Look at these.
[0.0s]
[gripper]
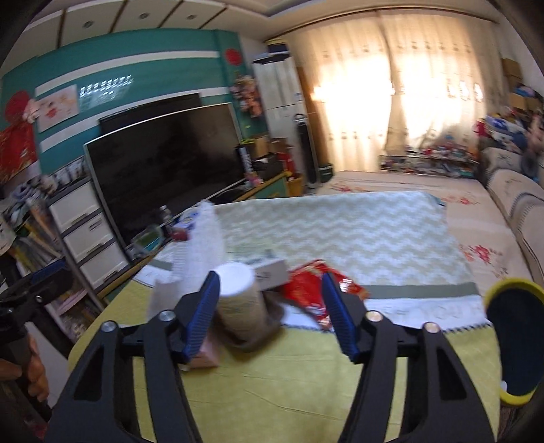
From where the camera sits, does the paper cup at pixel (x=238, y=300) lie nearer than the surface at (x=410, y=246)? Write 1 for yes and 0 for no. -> 1
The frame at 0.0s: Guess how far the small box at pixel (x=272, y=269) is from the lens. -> approx. 10 in
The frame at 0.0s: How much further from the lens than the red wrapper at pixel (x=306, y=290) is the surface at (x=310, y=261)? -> approx. 3 in
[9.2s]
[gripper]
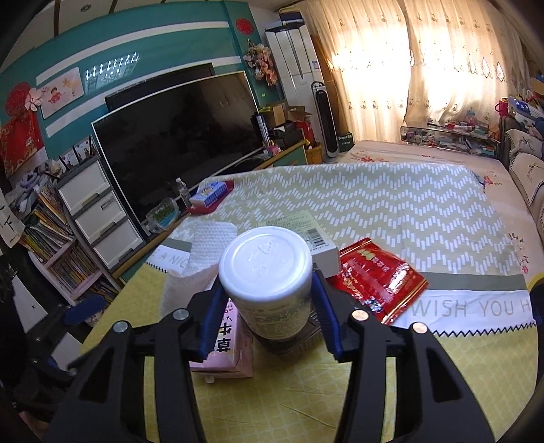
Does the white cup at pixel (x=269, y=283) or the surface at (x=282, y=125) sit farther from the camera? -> the surface at (x=282, y=125)
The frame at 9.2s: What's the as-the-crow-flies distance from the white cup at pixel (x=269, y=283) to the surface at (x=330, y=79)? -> approx. 117 in
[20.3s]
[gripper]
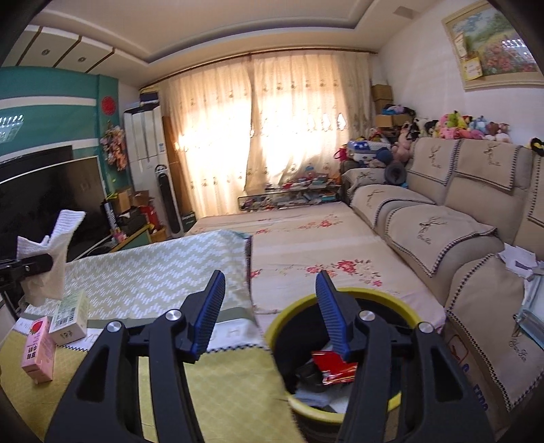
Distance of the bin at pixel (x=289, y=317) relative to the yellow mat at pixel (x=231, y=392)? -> approx. 7 in
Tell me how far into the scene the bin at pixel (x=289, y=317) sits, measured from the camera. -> approx. 12 in
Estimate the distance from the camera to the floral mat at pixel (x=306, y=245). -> approx. 62 in
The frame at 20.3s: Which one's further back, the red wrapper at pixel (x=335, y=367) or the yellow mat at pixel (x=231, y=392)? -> the red wrapper
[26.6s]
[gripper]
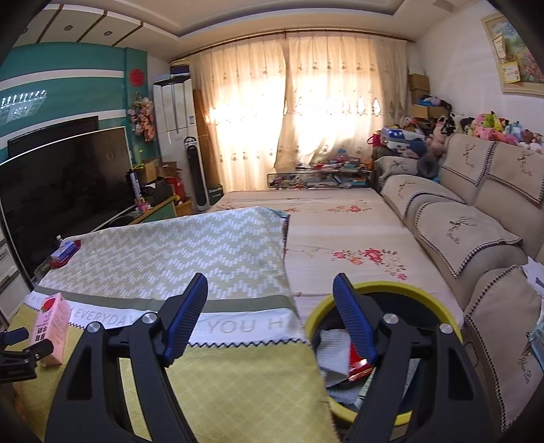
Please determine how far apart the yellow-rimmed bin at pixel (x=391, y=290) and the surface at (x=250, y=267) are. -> approx. 9 in
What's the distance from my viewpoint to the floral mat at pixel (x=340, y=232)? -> approx. 57 in
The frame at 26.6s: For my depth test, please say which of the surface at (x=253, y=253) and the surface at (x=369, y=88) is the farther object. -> the surface at (x=369, y=88)
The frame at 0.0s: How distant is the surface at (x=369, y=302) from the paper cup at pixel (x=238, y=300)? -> approx. 6 in
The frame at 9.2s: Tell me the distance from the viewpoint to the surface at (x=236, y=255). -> approx. 4 in
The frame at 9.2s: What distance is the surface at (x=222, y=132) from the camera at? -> approx. 69 in
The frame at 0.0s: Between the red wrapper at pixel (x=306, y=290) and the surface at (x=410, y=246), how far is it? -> approx. 7 in
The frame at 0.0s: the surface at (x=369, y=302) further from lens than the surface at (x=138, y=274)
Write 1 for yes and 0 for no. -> 0
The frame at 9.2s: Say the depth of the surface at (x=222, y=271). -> approx. 4 in
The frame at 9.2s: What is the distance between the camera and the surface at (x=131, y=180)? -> approx. 49 in
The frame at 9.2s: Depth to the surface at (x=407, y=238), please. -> approx. 9 in
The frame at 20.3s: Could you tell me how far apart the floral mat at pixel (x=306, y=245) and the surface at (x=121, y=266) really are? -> approx. 52 in
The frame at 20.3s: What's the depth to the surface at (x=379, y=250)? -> approx. 52 in
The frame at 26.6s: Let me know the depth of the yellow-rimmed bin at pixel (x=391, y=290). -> approx. 12 in
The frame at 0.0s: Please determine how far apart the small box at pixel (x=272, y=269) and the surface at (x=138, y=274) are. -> approx. 14 in
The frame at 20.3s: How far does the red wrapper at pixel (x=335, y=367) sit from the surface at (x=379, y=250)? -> approx. 49 in
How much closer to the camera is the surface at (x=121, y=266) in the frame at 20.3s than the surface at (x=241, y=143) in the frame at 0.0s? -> 70 in
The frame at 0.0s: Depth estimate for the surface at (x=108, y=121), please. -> approx. 46 in
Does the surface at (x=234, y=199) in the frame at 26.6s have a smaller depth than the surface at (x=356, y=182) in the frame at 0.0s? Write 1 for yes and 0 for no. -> 0
